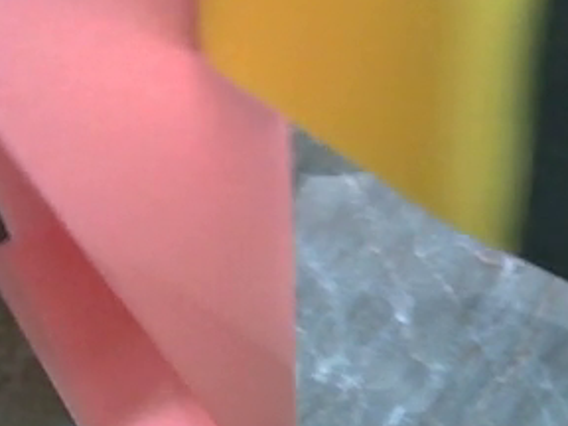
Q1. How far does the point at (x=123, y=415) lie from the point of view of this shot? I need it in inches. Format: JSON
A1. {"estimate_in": 4.2}

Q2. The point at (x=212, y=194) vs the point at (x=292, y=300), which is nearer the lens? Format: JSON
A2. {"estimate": "point at (x=212, y=194)"}

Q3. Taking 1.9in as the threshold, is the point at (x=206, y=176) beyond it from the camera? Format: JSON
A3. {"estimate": true}

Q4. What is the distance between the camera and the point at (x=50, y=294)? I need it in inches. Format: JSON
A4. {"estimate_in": 3.9}

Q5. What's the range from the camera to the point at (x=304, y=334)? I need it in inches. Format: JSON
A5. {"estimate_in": 5.2}

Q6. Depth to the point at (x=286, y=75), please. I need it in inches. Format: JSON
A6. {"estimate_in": 2.6}

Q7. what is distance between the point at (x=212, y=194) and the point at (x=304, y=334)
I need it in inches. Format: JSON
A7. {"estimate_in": 1.5}

